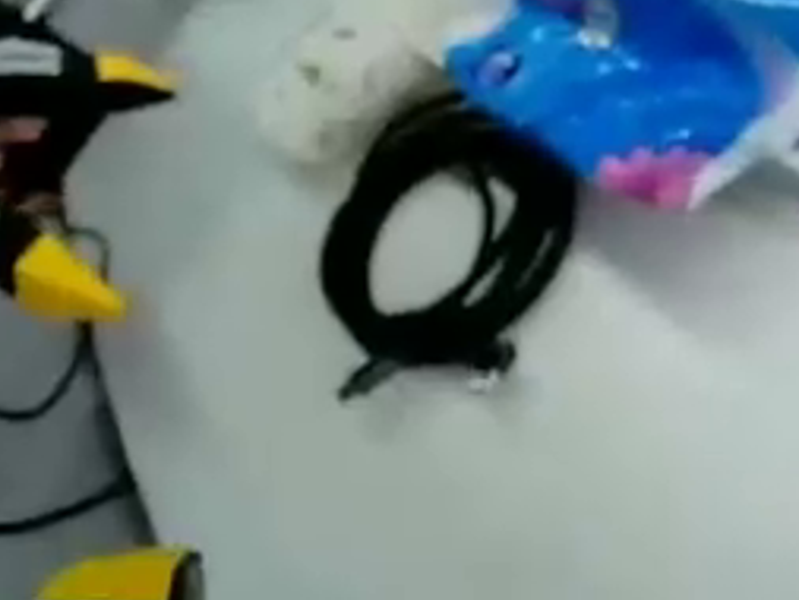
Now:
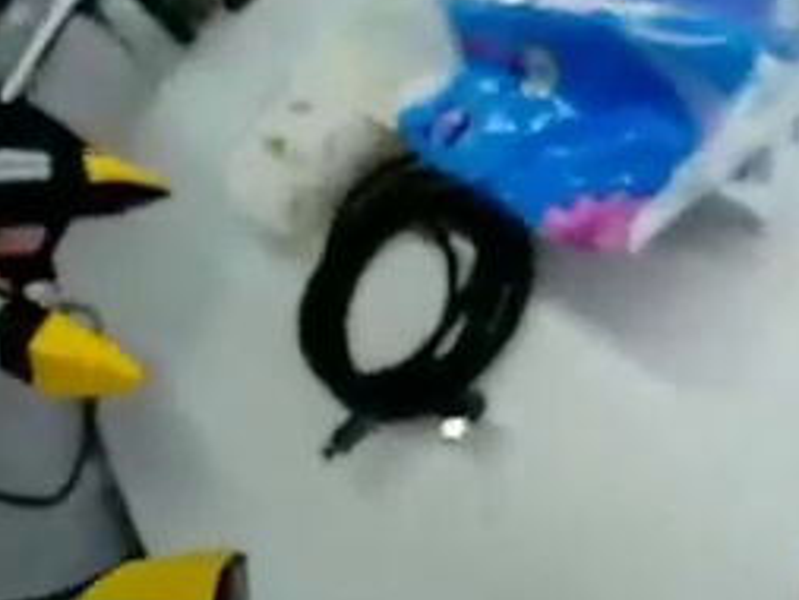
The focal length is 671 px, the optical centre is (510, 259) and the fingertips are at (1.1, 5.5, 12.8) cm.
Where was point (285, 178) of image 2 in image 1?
[318, 108]
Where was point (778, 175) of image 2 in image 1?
out of view
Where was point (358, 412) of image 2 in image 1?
[378, 354]
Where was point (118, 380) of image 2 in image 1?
[100, 309]
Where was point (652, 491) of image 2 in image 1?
[682, 458]
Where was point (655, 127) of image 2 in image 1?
[718, 85]
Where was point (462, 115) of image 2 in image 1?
[513, 57]
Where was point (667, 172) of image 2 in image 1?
[733, 130]
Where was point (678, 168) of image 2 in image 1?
[745, 128]
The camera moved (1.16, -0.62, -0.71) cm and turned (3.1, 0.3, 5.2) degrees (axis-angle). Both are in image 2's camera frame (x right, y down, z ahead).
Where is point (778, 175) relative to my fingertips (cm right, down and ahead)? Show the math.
Same point in image 1: out of view, so can't triangulate
Estimated depth ≈ 18.6 cm
Right of the camera ≈ 7.9 cm
Down from the camera ≈ -2.5 cm
Offset = (right, down, depth) - fingertips = (7.9, -2.5, 18.6) - (1.1, 5.5, 12.8) = (6.8, -8.0, 5.8) cm
Is that point where the fingertips would close? no
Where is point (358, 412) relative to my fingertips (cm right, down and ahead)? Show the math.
Same point in image 1: (378, 354)
Lens distortion: too large to triangulate
Estimated depth ≈ 22.8 cm
Right of the camera ≈ -5.4 cm
Down from the camera ≈ 5.4 cm
Offset = (right, down, depth) - fingertips = (-5.4, 5.4, 22.8) - (1.1, 5.5, 12.8) = (-6.5, -0.1, 10.0) cm
Is that point where the fingertips would close? no
